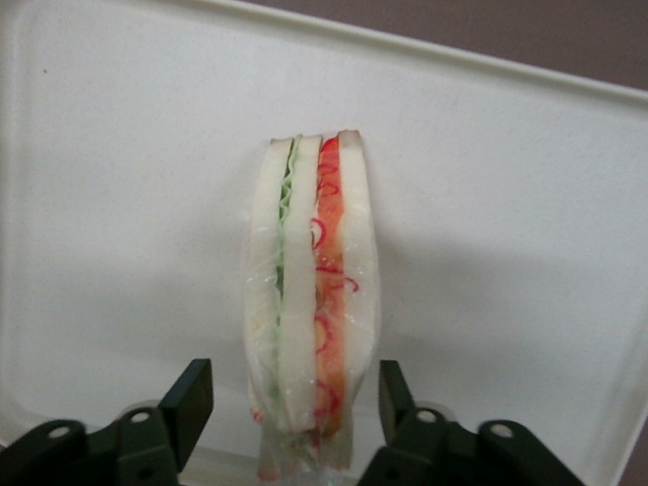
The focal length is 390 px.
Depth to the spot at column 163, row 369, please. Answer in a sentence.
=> The range from the camera to the spot at column 163, row 369 is 9.2 in.
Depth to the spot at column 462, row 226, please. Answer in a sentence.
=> The range from the camera to the spot at column 462, row 226 is 8.3 in.
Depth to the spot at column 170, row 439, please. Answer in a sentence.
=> The range from the camera to the spot at column 170, row 439 is 4.5 in.
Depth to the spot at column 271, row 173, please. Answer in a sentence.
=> The range from the camera to the spot at column 271, row 173 is 7.2 in.
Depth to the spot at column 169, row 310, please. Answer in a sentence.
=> The range from the camera to the spot at column 169, row 310 is 8.8 in.
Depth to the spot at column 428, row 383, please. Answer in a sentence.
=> The range from the camera to the spot at column 428, row 383 is 9.0 in.
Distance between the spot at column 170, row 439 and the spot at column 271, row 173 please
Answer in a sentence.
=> The spot at column 271, row 173 lies at a distance from the spot at column 170, row 439 of about 4.6 in.
